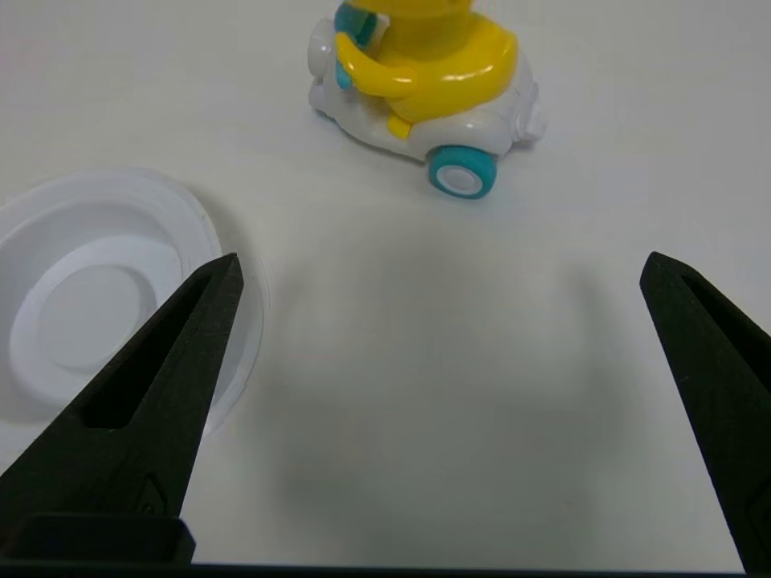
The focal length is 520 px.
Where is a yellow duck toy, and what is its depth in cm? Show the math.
Location: (439, 65)
Edge pixels: (344, 69), (515, 69)
Apparent span = 515 - 344 = 171 px
Physical span ≈ 5.6 cm
Depth = focal length * physical span / apparent span = 520 * 5.6 / 171 = 17.0 cm
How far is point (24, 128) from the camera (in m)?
0.246
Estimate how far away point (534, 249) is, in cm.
20.0
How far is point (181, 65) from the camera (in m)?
0.254
